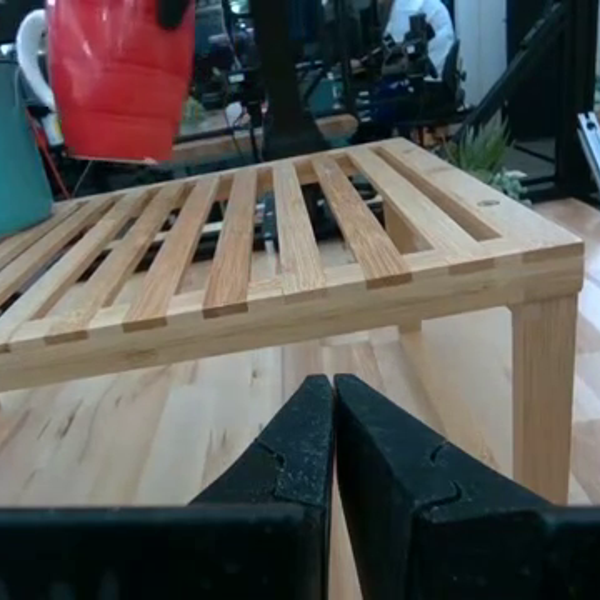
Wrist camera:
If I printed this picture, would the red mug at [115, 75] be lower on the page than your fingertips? no
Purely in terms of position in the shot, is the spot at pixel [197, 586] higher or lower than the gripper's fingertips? lower
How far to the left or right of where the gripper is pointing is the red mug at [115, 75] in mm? left by 104 mm
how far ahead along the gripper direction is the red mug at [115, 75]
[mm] around 234 mm
